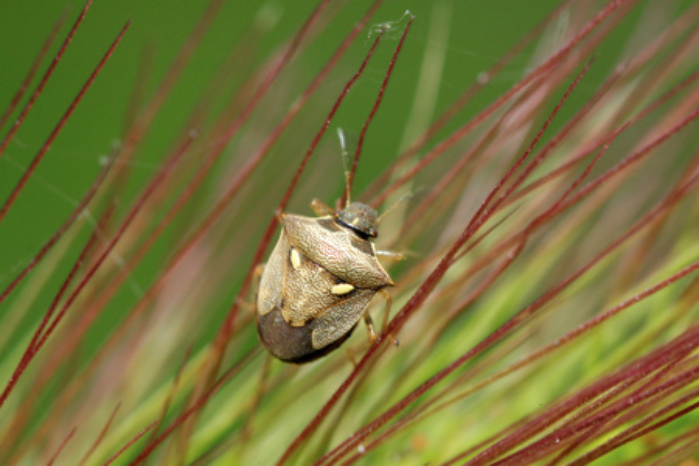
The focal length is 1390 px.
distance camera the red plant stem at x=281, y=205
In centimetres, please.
4.3 centimetres

